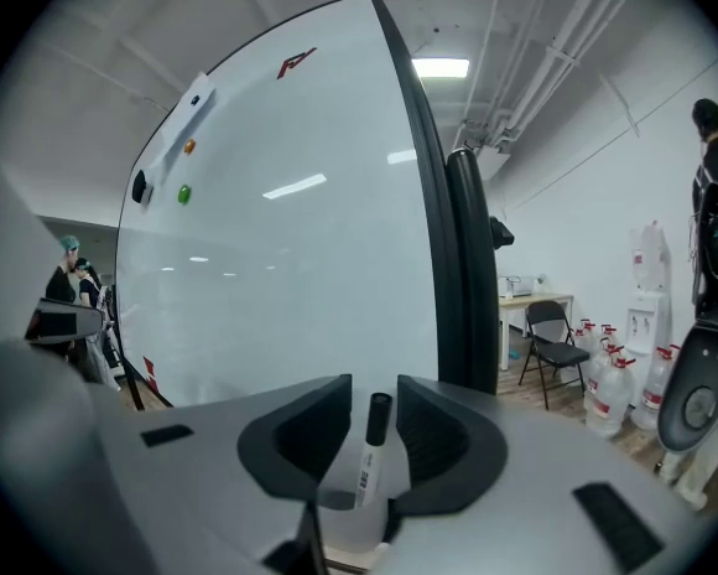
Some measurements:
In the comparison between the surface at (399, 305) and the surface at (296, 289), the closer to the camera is the surface at (399, 305).
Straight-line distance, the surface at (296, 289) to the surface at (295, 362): 64 mm.
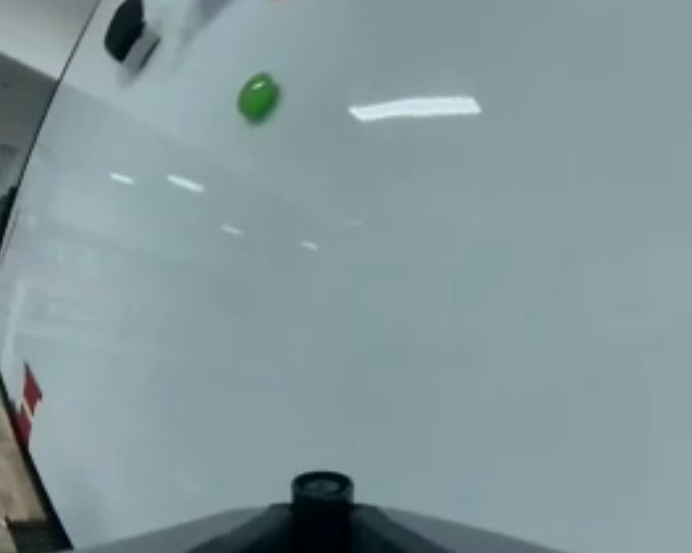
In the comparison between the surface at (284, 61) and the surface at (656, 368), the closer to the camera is the surface at (656, 368).
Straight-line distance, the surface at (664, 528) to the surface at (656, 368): 47 mm.
